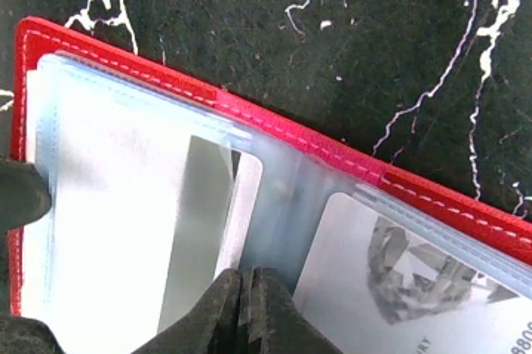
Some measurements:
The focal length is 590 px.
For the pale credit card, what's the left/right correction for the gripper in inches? right 1.3
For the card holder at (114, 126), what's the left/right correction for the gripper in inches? left 1.3
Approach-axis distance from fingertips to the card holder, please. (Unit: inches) 1.1
